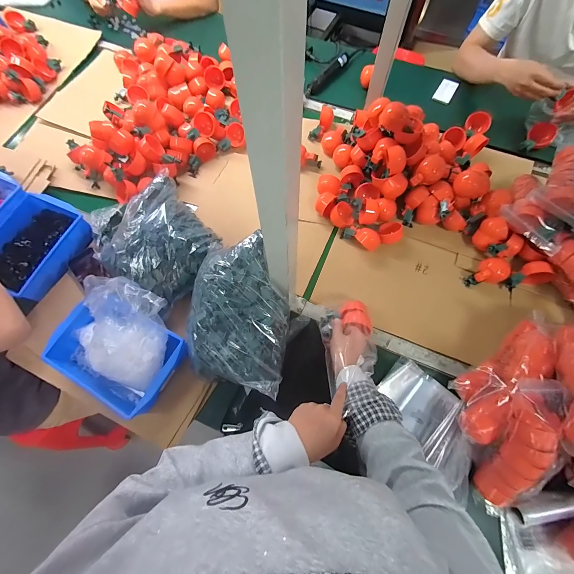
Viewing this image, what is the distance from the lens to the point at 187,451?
1.386ft

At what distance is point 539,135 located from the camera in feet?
2.73

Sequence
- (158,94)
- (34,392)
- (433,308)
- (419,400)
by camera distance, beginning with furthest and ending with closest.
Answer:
(158,94), (34,392), (433,308), (419,400)

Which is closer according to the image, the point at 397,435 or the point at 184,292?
the point at 397,435

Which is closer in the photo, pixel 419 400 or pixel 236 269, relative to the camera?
pixel 236 269

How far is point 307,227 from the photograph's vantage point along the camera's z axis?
0.78m

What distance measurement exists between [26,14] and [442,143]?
1.63 meters

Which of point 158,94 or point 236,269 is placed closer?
point 236,269

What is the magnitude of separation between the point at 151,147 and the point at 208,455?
760mm

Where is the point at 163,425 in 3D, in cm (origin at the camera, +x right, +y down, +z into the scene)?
(-26.4, 29.6, 61.9)

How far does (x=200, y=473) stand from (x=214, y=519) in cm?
14.4

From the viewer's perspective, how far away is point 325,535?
24.7 cm

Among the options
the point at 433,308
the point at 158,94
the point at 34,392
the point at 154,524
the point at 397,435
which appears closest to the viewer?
the point at 154,524

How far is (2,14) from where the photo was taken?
3.613ft

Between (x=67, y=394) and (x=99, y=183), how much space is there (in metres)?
0.61

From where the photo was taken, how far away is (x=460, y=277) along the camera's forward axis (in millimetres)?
725

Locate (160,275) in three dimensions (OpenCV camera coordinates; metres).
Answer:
(-0.279, -0.025, 0.637)

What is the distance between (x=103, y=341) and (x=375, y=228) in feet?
2.21

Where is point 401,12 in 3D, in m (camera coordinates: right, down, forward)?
(0.256, -0.614, 0.649)

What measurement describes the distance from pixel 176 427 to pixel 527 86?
121.5 cm

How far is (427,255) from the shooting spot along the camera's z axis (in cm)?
74.4

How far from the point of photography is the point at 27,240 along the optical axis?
0.76m

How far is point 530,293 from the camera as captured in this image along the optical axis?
2.291 feet
